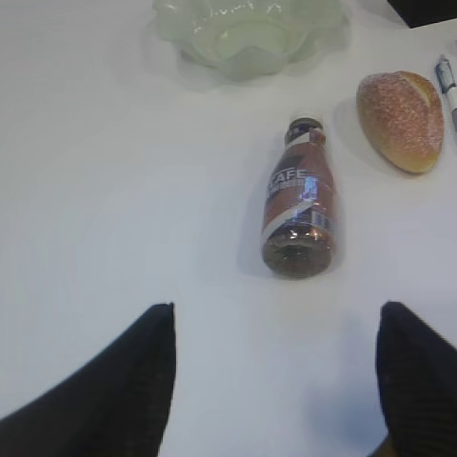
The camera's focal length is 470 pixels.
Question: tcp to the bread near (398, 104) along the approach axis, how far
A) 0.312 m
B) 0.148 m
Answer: A

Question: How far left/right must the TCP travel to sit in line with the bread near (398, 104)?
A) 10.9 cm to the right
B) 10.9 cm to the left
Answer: A

